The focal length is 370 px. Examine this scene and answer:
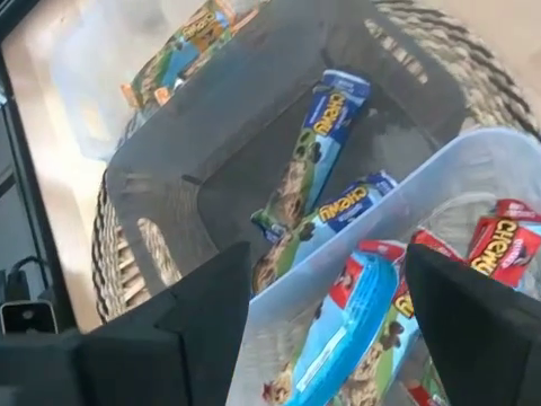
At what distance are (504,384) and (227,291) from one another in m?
0.056

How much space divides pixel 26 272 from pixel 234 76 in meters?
0.304

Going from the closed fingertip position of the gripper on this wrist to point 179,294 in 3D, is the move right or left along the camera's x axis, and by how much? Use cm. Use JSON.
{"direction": "left", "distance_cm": 3.6}

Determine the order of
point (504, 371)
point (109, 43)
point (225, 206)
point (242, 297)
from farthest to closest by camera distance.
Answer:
point (109, 43) → point (225, 206) → point (242, 297) → point (504, 371)

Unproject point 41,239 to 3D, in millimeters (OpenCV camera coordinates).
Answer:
(-245, 39, 408)

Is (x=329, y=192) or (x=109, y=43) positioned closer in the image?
(x=329, y=192)

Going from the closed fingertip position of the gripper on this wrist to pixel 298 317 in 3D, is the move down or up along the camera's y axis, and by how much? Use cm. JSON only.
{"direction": "down", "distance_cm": 6.2}

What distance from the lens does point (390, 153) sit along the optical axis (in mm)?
251

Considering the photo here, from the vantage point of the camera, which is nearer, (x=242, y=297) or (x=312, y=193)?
(x=242, y=297)

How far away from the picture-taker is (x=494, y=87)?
0.233 metres

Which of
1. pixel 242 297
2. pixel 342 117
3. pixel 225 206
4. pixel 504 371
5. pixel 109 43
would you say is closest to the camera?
pixel 504 371

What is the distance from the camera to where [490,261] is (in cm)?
18.6

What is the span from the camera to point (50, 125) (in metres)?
0.455

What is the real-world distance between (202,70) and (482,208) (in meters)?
0.216

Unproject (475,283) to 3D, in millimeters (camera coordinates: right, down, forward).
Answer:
(43, 17, 74)

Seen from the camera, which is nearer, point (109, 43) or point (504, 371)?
point (504, 371)

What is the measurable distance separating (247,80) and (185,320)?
10.41 inches

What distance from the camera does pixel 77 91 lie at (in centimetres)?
44.3

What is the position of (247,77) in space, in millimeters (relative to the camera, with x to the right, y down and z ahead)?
(-18, -102, 298)

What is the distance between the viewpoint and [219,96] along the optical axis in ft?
0.990

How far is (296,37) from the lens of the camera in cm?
28.6

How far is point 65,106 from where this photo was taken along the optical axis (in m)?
0.448

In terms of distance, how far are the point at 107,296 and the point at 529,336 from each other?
354 millimetres

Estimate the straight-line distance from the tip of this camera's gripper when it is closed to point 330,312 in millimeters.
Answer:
114

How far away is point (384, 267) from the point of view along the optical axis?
0.659 ft

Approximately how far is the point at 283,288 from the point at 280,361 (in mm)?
91

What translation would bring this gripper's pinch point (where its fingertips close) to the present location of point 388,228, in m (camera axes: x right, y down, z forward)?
(0.047, -0.004, 0.093)
